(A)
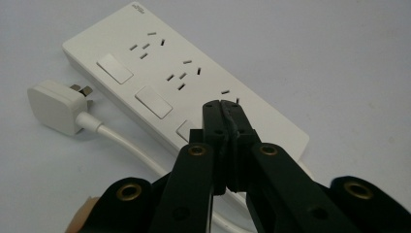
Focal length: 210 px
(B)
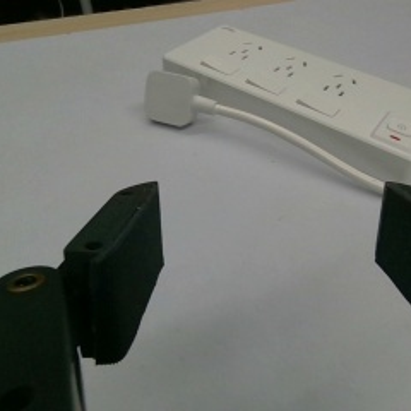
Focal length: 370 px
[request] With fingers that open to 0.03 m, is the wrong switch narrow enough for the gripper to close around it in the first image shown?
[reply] yes
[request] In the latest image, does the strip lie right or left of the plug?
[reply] right
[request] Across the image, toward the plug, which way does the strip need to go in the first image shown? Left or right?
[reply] left
